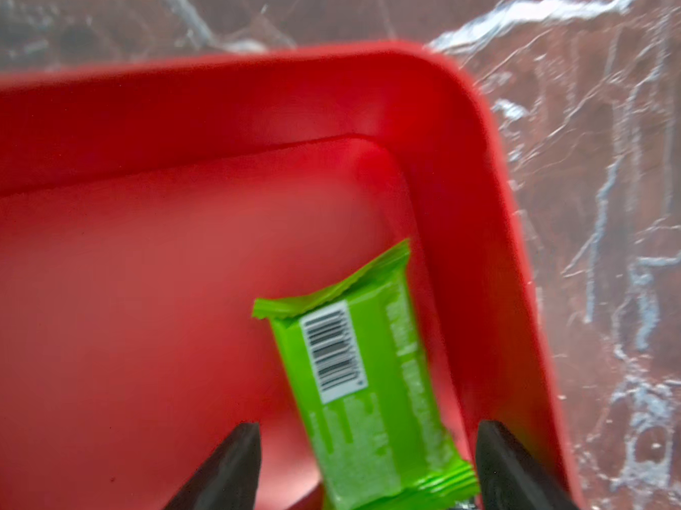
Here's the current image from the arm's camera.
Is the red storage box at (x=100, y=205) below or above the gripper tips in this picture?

Above

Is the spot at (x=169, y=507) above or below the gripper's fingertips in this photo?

Below

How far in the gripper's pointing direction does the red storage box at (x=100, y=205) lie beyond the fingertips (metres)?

Around 0.038 m

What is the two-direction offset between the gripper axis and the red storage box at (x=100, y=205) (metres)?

Left: 0.083 m, then up: 0.050 m

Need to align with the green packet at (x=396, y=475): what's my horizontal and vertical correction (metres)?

Right: 0.009 m, then down: 0.021 m

